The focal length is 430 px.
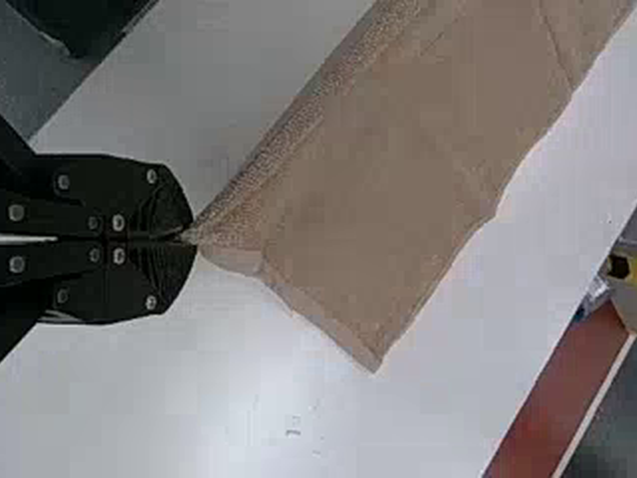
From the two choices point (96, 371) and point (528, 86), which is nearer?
point (96, 371)

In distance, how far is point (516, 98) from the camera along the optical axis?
423 millimetres

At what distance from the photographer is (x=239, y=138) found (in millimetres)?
307

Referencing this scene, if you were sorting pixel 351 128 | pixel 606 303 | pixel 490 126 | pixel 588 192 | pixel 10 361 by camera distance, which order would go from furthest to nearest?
pixel 606 303 > pixel 588 192 > pixel 490 126 > pixel 351 128 > pixel 10 361

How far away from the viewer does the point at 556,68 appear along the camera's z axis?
0.441 m

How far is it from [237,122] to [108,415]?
217 millimetres

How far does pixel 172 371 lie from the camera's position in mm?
312

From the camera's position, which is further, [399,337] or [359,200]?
[399,337]

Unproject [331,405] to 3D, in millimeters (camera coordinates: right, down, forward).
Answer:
(12, 152, 395)

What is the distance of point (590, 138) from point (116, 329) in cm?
55.6

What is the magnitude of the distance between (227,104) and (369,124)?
0.374 ft

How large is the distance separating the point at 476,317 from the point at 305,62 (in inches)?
12.90

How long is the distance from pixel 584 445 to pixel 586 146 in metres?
2.957

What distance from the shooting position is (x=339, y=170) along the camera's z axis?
34.1 cm

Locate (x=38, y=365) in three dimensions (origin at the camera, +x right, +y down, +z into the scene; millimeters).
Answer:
(-170, 77, 269)

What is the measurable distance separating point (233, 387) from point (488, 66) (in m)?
0.360

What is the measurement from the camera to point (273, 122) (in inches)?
12.51

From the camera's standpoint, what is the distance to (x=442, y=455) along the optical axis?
19.61 inches

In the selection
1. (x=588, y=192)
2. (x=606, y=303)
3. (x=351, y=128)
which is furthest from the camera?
(x=606, y=303)

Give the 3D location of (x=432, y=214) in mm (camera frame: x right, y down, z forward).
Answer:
(108, -24, 403)

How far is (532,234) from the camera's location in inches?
19.61

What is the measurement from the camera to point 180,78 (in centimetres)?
27.9

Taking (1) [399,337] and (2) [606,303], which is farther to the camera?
(2) [606,303]
